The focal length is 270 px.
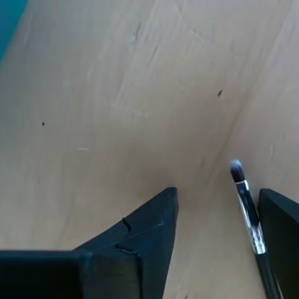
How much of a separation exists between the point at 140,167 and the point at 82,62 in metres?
0.043

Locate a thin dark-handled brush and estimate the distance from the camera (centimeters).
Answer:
(246, 207), 9.8 centimeters

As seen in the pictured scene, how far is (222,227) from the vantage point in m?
0.100

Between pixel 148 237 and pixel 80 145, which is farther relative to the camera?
pixel 80 145

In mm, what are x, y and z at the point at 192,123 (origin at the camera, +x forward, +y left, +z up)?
(97, -16, 10)

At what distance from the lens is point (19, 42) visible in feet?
0.342

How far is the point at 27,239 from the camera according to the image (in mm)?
115

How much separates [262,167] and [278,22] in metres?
0.051

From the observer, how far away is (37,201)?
0.112m

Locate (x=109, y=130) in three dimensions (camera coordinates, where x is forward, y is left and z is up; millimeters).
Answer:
(103, 14, 7)

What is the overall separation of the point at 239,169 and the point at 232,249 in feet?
0.105

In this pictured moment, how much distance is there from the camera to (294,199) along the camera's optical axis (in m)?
0.094

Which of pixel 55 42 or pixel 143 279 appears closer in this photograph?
pixel 143 279

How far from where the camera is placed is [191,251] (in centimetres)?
10.4

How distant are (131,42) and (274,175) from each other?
71 millimetres

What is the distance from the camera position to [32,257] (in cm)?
3.8

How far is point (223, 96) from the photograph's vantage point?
0.308 ft
